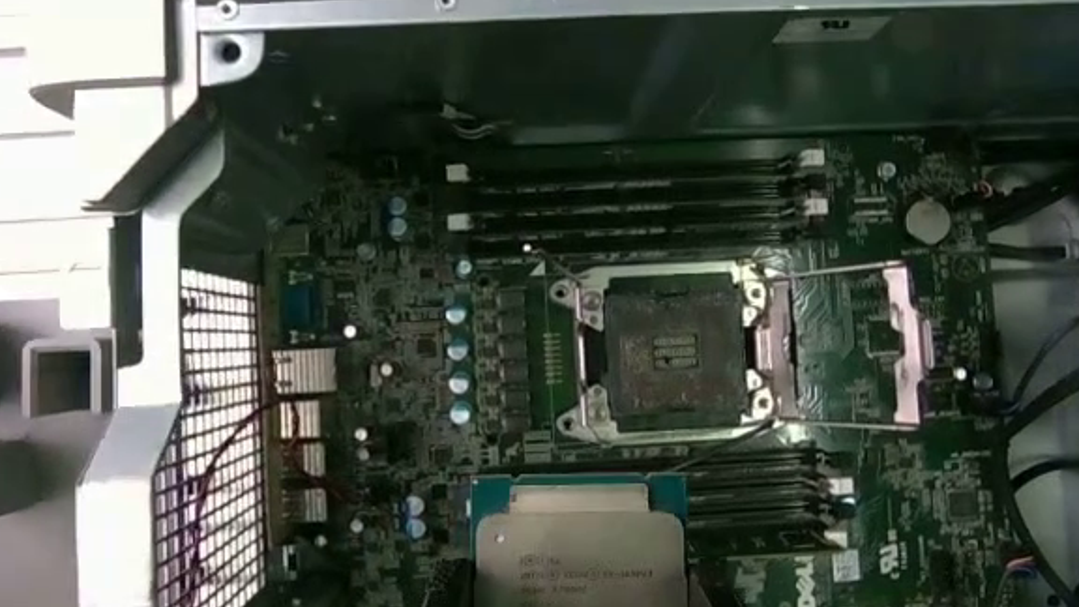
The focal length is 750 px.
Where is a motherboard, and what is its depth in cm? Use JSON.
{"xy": [750, 317], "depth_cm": 31.7}
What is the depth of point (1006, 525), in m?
0.319
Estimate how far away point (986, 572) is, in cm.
31.7
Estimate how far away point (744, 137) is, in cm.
32.2
